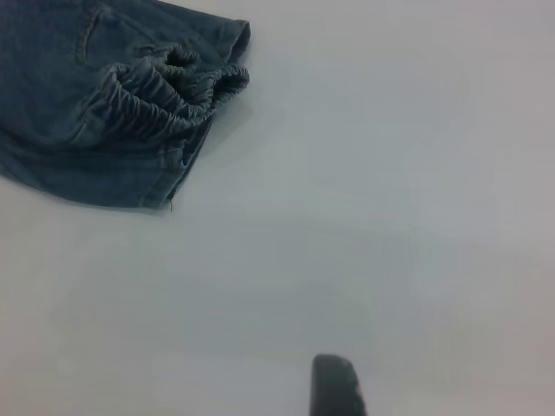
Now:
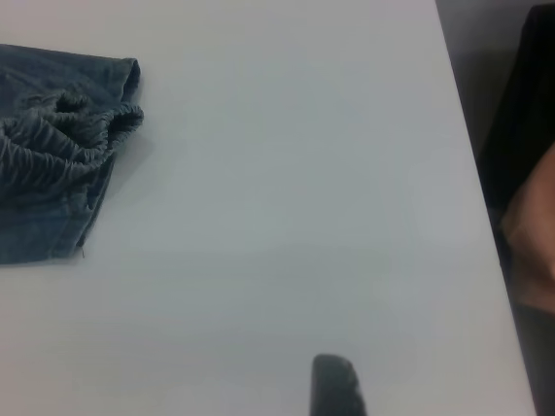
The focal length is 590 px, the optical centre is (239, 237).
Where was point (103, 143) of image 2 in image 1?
[207, 101]
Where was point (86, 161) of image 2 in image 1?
[188, 117]
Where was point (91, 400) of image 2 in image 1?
[161, 349]
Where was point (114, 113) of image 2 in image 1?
[222, 73]
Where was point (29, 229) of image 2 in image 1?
[124, 176]
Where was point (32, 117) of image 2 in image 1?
[146, 65]
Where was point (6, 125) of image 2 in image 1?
[119, 71]
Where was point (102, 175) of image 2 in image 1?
[199, 133]
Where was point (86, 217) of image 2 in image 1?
[179, 172]
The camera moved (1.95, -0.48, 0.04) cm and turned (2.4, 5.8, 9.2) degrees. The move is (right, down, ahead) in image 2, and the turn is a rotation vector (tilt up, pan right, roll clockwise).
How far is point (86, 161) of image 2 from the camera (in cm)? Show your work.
In image 1: (188, 117)
Lens distortion: small
Without the rotation = (188, 117) rotated by (-2.4, -5.8, -9.2) degrees = (111, 155)
Parallax in x = 111 − 86 = 25 px
Pixels from centre = 111 − 239 = -128 px
Depth = (focal length × move right − pixels from centre × move ahead) ÷ parallax = (590 × 1.95 − (-128) × 0.04) ÷ 25 = (1150.5 − (-5.12)) ÷ 25 = 1155.62 ÷ 25 = 46.2 cm
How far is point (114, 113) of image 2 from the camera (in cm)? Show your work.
In image 1: (222, 73)
Lens distortion: small
Without the rotation = (222, 73) rotated by (-2.4, -5.8, -9.2) degrees = (138, 107)
Parallax in x = 138 − 114 = 24 px
Pixels from centre = 138 − 239 = -101 px
Depth = (focal length × move right − pixels from centre × move ahead) ÷ parallax = (590 × 1.95 − (-101) × 0.04) ÷ 24 = (1150.5 − (-4.04)) ÷ 24 = 1154.54 ÷ 24 = 48.1 cm
